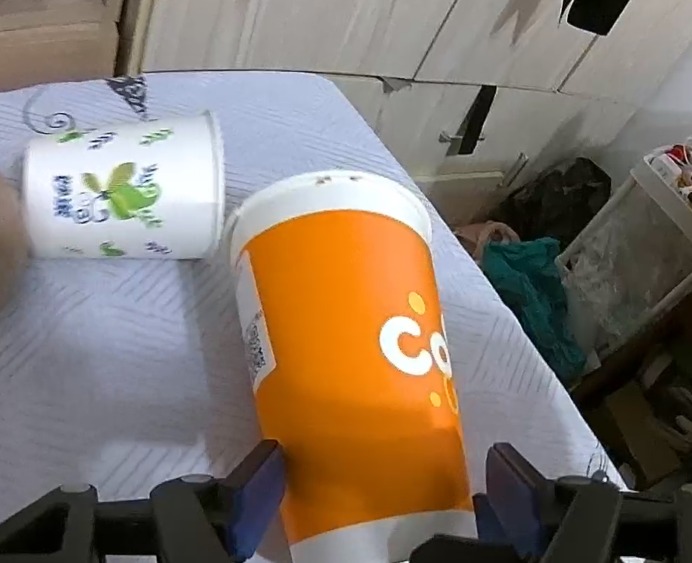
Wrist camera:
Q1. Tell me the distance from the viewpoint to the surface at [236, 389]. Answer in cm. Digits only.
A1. 22.4

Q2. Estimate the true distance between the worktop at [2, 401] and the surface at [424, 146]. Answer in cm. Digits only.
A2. 82.3

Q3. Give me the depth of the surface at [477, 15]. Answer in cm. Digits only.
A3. 69.6

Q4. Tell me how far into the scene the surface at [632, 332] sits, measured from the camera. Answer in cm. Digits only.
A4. 92.0

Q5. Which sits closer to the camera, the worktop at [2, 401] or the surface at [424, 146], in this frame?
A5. worktop at [2, 401]

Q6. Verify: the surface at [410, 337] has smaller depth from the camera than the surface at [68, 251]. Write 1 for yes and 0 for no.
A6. 1

